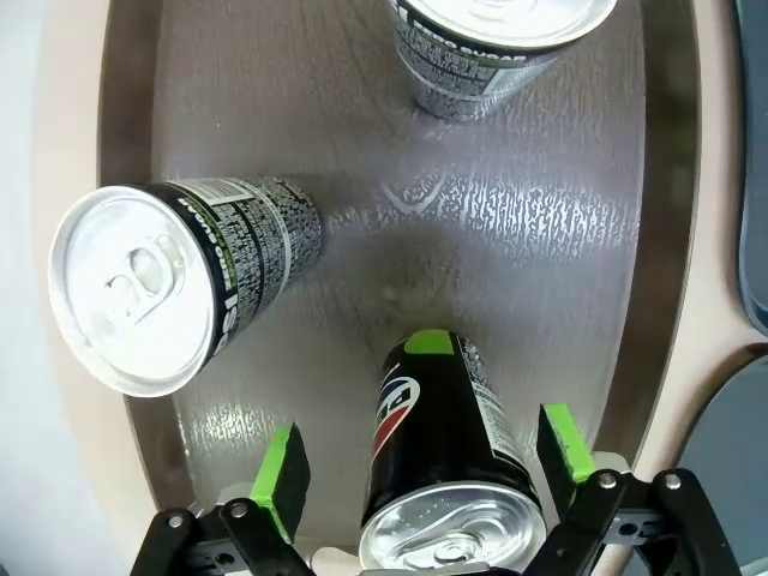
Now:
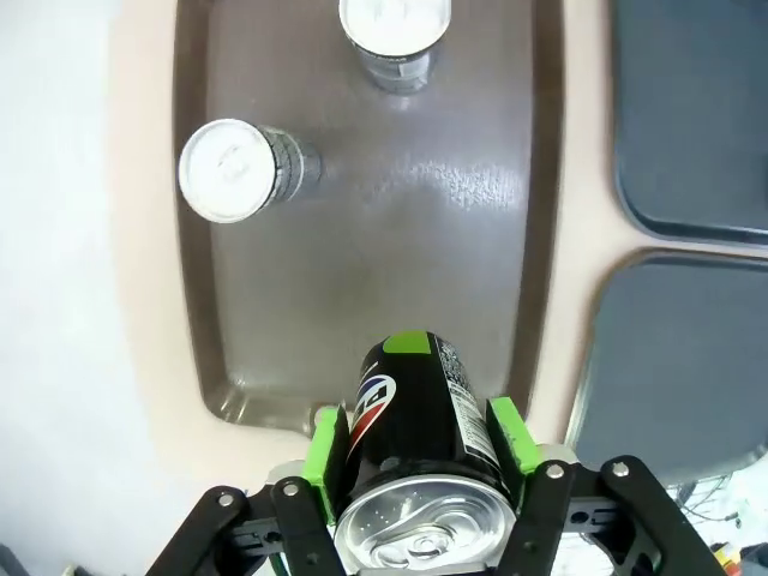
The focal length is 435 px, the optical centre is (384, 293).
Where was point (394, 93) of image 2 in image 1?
[445, 119]
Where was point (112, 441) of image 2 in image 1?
[74, 529]
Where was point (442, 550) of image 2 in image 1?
moved
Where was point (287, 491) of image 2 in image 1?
on the gripper
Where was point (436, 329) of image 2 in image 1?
hidden
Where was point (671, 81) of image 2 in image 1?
out of view
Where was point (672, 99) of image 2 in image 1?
out of view
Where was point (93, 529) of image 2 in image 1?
out of view
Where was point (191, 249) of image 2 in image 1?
hidden
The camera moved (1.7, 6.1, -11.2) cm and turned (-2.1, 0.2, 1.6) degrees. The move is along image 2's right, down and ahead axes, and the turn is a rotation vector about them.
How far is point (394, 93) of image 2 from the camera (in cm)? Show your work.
In image 1: (445, 119)
Lens distortion: too large to triangulate
Estimated depth ≈ 29.3 cm
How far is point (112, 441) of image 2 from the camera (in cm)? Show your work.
In image 1: (74, 529)
Lens distortion: too large to triangulate
Estimated depth ≈ 43.8 cm
